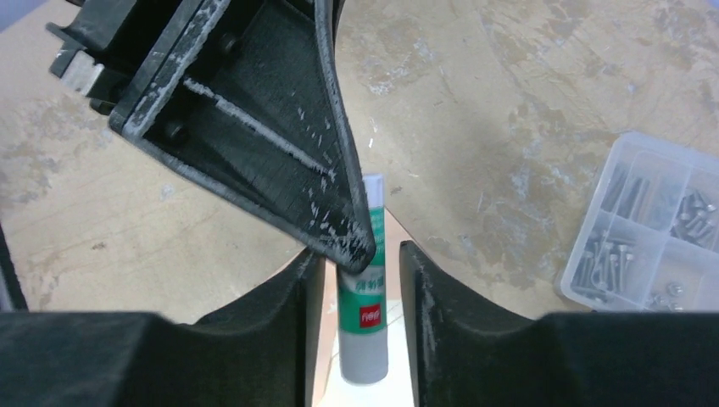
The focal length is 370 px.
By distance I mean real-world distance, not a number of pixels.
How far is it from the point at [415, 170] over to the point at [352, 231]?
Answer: around 22.3 cm
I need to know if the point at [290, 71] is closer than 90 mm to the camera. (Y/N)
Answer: N
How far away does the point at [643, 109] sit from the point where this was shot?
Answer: around 31.7 cm
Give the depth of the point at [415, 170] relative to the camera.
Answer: around 33.7 cm
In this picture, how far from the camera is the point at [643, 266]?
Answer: around 25.3 cm
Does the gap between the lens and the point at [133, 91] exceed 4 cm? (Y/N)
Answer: Y
